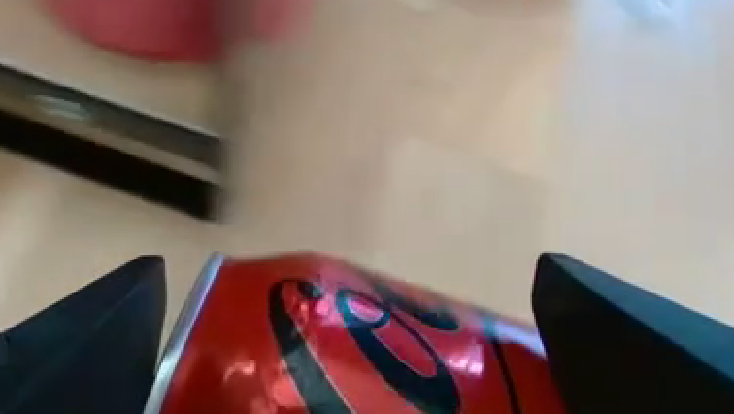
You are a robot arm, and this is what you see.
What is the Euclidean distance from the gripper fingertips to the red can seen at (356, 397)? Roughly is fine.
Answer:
2 centimetres
